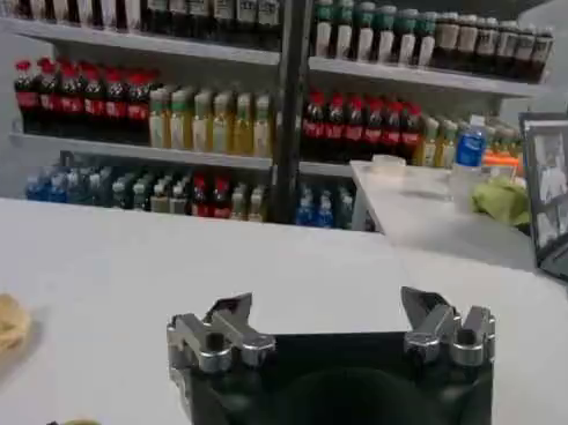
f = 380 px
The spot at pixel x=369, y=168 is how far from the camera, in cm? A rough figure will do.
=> 116 centimetres
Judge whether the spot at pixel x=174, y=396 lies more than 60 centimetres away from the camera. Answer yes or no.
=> no
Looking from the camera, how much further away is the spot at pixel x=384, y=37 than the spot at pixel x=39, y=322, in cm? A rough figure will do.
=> 91 centimetres
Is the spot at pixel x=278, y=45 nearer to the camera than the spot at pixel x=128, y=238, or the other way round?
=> the spot at pixel x=128, y=238
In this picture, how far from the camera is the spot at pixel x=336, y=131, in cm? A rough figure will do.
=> 138 centimetres
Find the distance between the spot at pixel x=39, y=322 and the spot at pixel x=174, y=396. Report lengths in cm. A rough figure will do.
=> 17 centimetres
